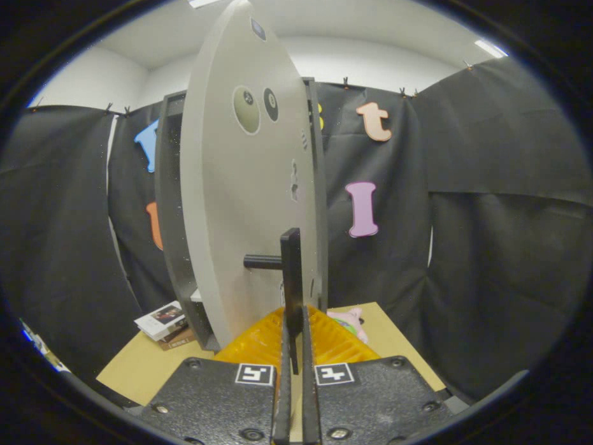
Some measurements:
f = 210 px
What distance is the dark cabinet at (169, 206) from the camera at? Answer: The dark cabinet at (169, 206) sits about 432 millimetres away.
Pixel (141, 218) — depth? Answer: That's 839 millimetres.
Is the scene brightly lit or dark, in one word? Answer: Bright
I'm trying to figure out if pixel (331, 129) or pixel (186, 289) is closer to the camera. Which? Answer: Closer: pixel (186, 289)
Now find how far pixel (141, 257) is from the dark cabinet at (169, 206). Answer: About 712 millimetres.
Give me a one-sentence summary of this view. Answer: A gripper is at the black handle of a grey cabinet door with eye stickers on it, on a tan tabletop surrounded by black curtains with colorful letters.
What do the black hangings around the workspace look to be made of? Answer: They look like fabric.
